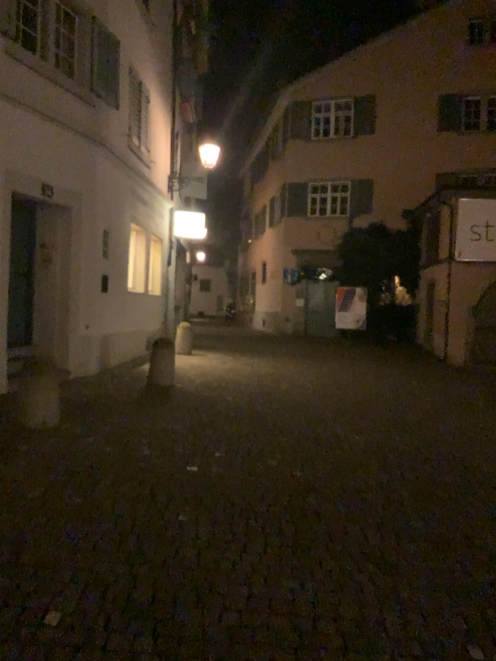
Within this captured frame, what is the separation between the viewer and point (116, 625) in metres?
2.39

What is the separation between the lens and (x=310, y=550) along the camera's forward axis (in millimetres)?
3201

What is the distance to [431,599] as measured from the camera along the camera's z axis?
2.79m

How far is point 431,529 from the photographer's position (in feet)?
11.9

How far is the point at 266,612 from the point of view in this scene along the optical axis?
2.56 m

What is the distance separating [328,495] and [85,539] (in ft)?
5.87

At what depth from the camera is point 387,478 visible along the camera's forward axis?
455 centimetres

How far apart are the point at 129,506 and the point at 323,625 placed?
61.4 inches

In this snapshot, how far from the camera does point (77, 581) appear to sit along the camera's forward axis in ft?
8.81

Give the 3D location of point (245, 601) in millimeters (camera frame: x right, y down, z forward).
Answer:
(-7, 1318, 2633)

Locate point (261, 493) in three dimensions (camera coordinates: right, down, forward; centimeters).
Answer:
(10, 123, 402)

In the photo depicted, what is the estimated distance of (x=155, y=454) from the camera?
15.2ft

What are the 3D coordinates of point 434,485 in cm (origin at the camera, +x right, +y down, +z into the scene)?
(149, 129, 443)

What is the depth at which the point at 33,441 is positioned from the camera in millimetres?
4680
